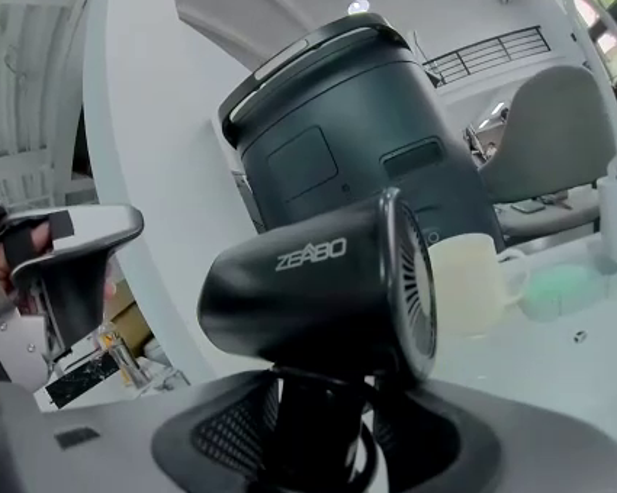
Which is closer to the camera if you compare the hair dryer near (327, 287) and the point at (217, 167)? the hair dryer near (327, 287)
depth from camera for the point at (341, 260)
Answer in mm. 76 millimetres
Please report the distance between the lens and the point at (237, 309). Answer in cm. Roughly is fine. 10 centimetres
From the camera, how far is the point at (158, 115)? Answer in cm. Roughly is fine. 36 centimetres
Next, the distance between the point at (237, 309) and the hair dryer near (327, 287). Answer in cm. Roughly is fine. 5 centimetres
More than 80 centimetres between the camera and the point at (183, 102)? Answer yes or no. no
